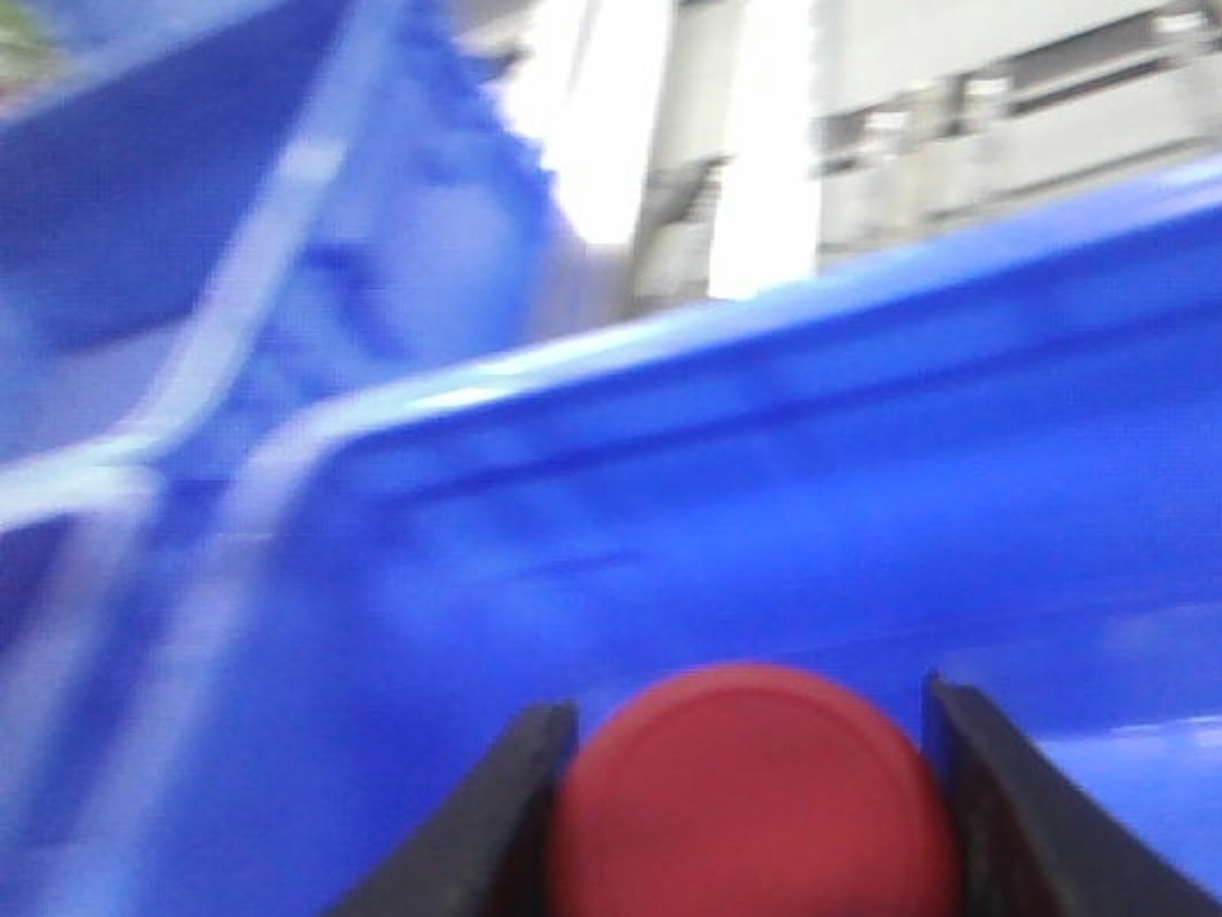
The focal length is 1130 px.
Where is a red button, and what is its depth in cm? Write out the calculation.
Location: (759, 862)
Edge pixels: (550, 856), (956, 856)
Size in pixels = 956 − 550 = 406 px
Physical size ≈ 3.4 cm
Depth = focal length × physical size / size in pixels = 1130 × 3.4 / 406 = 9.5 cm
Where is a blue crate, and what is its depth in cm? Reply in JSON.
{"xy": [1115, 456], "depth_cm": 30.8}
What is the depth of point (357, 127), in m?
0.47
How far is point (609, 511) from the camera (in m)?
0.34
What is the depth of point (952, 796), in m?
0.10
